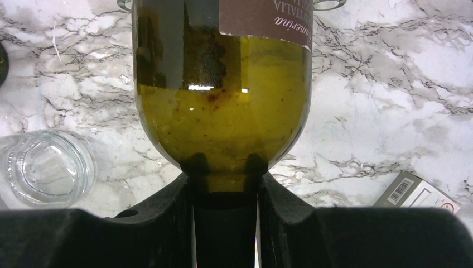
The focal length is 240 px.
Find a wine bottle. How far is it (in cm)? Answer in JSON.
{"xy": [222, 60], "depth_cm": 8.4}
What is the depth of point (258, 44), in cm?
8.6
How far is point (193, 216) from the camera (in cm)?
11.1
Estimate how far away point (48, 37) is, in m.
0.257
